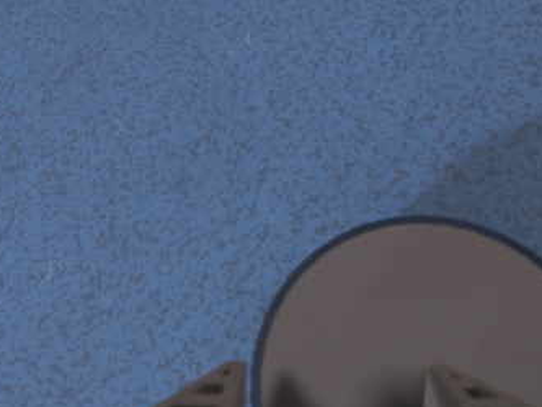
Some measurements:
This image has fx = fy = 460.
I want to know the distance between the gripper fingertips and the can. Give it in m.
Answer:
0.025 m.
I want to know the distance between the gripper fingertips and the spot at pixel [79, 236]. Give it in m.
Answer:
0.131 m.
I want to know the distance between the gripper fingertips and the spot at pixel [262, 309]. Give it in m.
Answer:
0.063 m.
